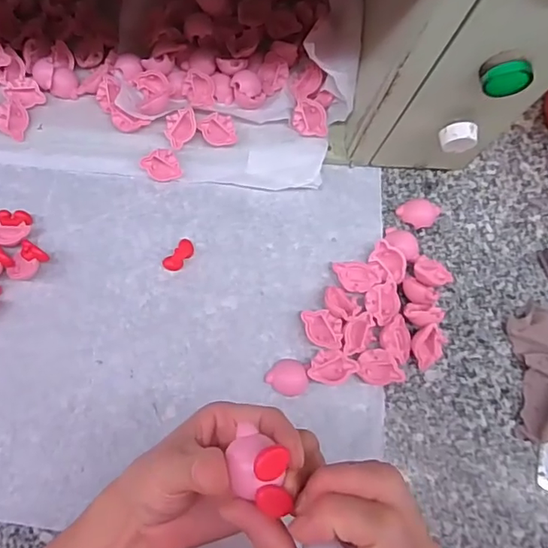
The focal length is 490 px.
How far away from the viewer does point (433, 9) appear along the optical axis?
29.9cm

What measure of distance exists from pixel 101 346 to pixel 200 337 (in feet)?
0.272

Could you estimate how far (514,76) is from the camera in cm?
34.1

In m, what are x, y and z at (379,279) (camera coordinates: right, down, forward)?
(0.081, 0.004, 0.427)

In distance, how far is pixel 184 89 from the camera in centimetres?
43.2

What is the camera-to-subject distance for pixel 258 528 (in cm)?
22.4

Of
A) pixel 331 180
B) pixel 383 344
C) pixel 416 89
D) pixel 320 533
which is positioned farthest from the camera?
pixel 331 180

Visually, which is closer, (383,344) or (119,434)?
(119,434)

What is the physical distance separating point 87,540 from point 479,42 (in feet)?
1.260

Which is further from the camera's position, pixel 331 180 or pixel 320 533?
pixel 331 180

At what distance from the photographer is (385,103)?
380mm

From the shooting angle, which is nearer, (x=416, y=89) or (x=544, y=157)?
(x=416, y=89)

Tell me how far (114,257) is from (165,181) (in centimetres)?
8.6

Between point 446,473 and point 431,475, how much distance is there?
1.2 cm

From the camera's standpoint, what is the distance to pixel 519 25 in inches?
12.60

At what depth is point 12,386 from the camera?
0.363 metres

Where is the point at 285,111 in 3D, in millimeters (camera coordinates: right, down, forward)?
(6, -146, 442)

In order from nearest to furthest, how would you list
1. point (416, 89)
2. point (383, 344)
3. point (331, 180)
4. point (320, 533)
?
point (320, 533), point (416, 89), point (383, 344), point (331, 180)

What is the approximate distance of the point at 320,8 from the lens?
46.6cm

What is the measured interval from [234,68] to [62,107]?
0.164 metres

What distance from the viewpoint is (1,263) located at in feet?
1.230

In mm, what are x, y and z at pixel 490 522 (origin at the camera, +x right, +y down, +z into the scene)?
(153, 182, 405)

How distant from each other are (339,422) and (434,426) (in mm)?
73
